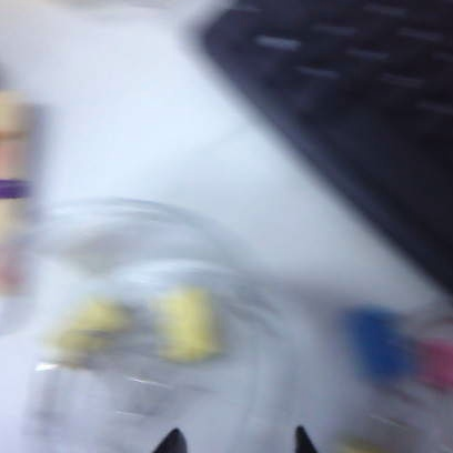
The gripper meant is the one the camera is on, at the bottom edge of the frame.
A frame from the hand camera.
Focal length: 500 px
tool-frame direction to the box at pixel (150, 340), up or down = down
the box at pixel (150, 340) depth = 192 millimetres
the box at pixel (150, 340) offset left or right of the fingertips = 46 millimetres left
